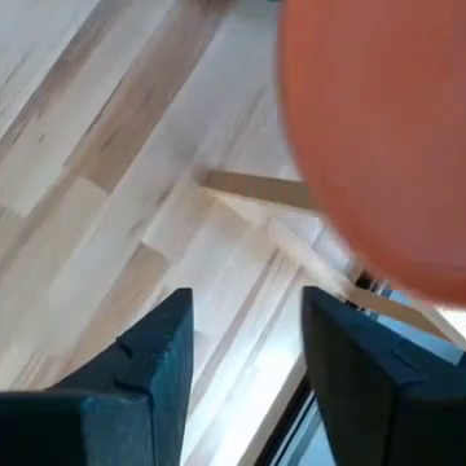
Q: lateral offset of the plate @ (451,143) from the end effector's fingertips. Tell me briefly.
About 9.2 centimeters to the right.
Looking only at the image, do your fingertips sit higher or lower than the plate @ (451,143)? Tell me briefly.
The fingertips are lower in the image.
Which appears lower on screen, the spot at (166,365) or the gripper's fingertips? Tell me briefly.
In the picture, the spot at (166,365) appears lower than the gripper's fingertips.
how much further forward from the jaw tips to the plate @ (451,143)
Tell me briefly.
Looks like 8.6 centimeters.
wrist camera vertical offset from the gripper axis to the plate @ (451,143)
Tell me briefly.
2.9 centimeters up in the wrist view.
